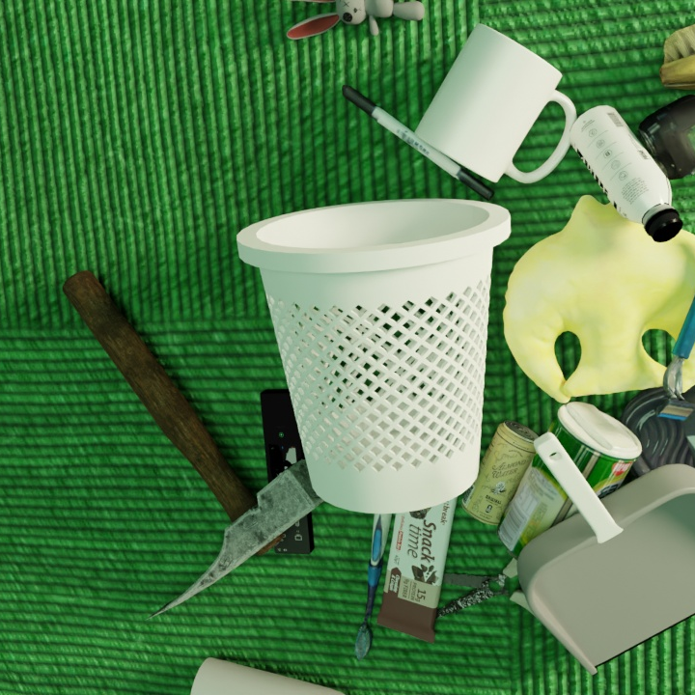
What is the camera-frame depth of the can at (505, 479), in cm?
72.6
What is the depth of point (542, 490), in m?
0.649
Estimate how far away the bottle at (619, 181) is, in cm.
63.6
